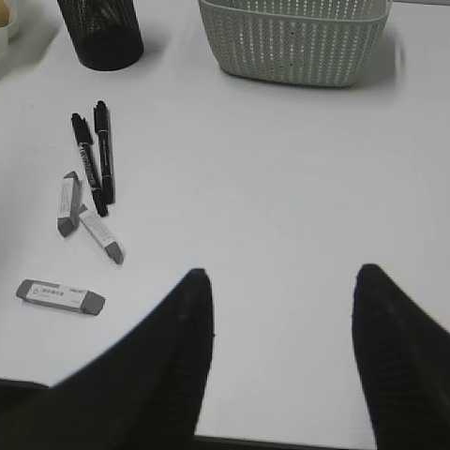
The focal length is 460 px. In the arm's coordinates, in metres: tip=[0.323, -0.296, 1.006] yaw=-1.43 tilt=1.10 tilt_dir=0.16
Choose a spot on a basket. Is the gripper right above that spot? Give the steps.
Basket: at (293, 37)
Where the gripper would land: below the image
Error right in the image ≈ 0.010 m
Error up in the image ≈ 0.368 m
Image right, in the arm's axes = (cos(yaw), sin(yaw)) = (cos(-1.43), sin(-1.43)) = (0.140, -0.990)
Image up, in the arm's axes = (-sin(yaw), cos(yaw)) = (0.990, 0.140)
Move = error right × image right + error up × image up = 0.010 × (0.140, -0.990) + 0.368 × (0.990, 0.140) = (0.366, 0.042) m
Goal = tip + move = (0.323, -0.296) + (0.366, 0.042) = (0.689, -0.254) m
Distance to move = √(0.366² + 0.042²) = 0.368 m
Lined up (within 0.02 m)? 0.368 ≥ 0.02, so no
